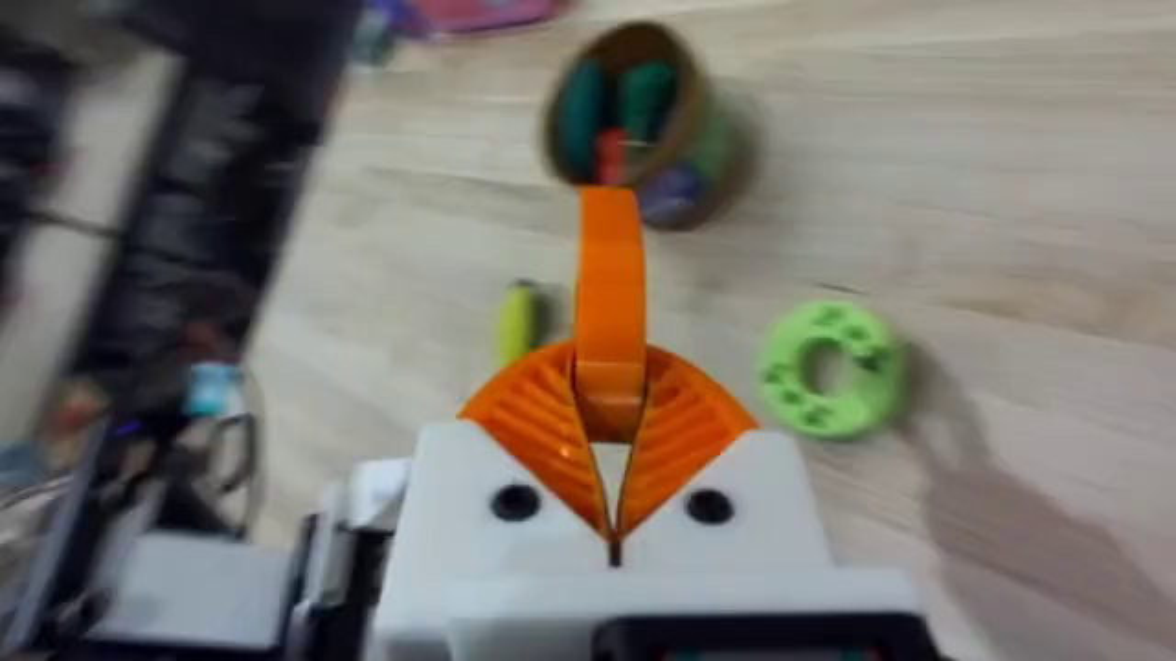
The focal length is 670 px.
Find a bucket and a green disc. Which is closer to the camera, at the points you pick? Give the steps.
Bucket: pixel (680, 177), depth ≈ 48.1 cm
Green disc: pixel (827, 324), depth ≈ 43.4 cm
Comparison: 43.4 < 48.1
Closer: green disc
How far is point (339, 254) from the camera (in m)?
0.863
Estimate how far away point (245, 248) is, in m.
2.450
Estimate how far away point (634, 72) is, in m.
0.504
